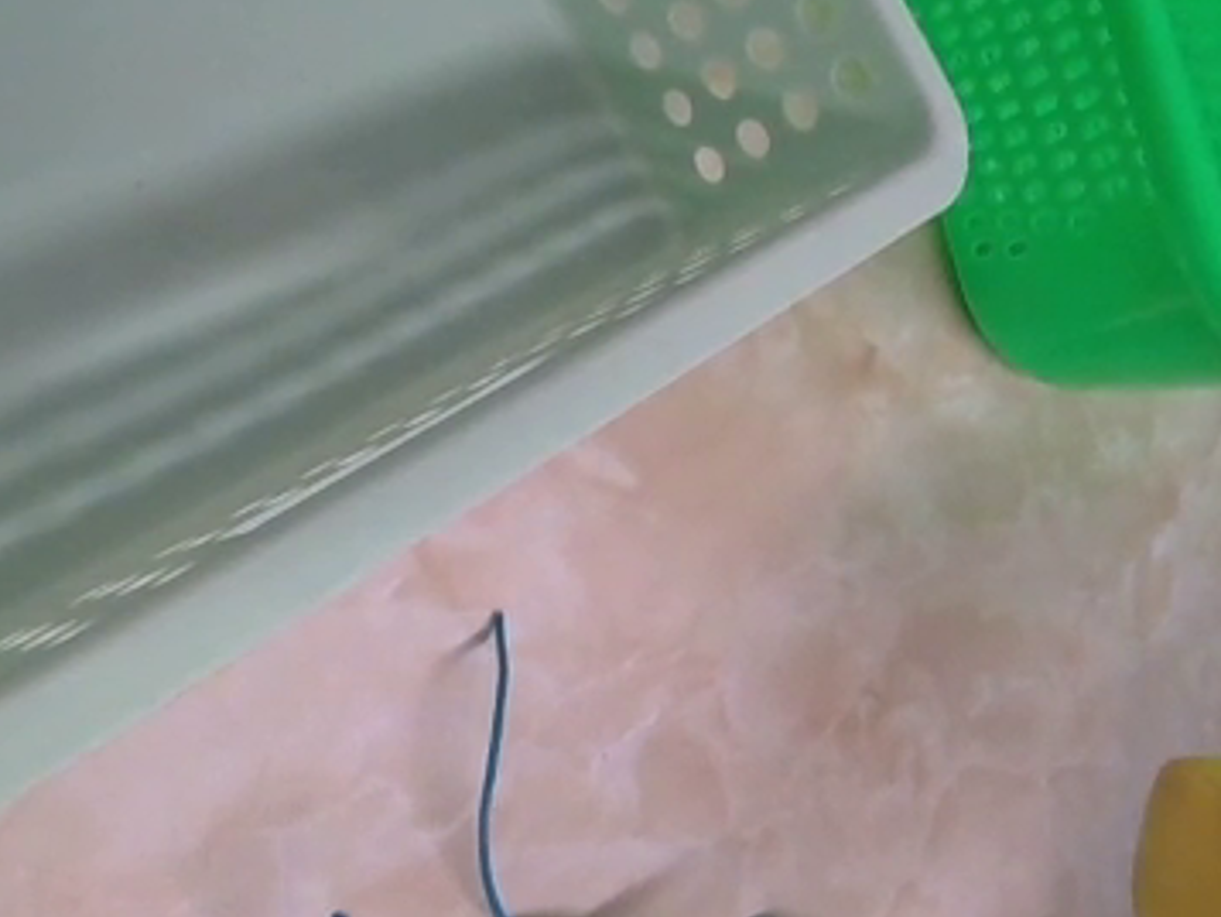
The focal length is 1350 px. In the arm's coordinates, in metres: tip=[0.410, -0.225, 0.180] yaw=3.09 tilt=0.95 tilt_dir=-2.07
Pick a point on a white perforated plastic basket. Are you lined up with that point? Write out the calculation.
White perforated plastic basket: pixel (186, 15)
Going straight down, the gripper lands at: (54, 825)
Offset right in the image ≈ 0.003 m
Offset up in the image ≈ 0.154 m
Image right, in the arm's axes = (cos(yaw), sin(yaw)) = (cos(3.09), sin(3.09)) = (-0.999, 0.052)
Image up, in the arm's axes = (-sin(yaw), cos(yaw)) = (-0.052, -0.999)
Move = offset right · image right + offset up · image up = 0.003 · (-0.999, 0.052) + 0.154 · (-0.052, -0.999) = (-0.011, -0.154) m
Target = tip + move = (0.410, -0.225) + (-0.011, -0.154) = (0.399, -0.379) m
Length of the move = √((-0.011)² + (-0.154)²) = 0.154 m
Lined up (within 0.02 m)? 0.154 ≥ 0.02, so no
